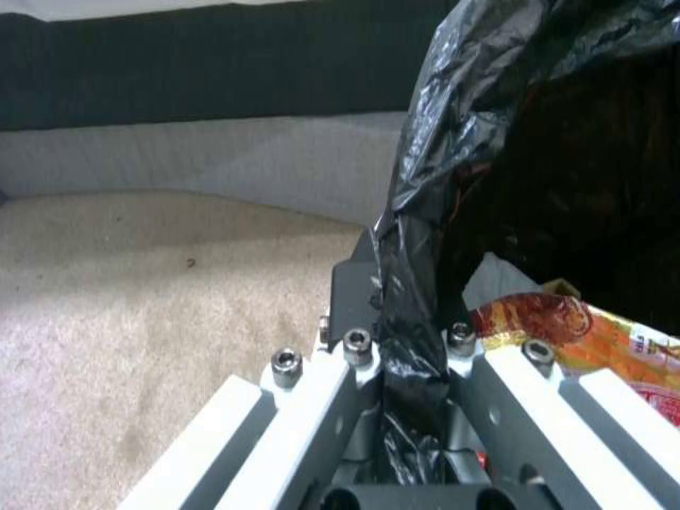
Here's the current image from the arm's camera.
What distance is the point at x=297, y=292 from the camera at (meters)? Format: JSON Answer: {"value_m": 0.561}
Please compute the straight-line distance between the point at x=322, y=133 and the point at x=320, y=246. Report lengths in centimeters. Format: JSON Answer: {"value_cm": 15.2}
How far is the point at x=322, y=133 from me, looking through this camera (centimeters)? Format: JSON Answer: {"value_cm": 54.1}
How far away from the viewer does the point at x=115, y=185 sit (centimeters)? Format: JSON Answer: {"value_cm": 70.3}
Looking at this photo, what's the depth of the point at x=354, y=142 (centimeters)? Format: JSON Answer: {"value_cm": 53.8}
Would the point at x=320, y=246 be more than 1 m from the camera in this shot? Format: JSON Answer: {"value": false}
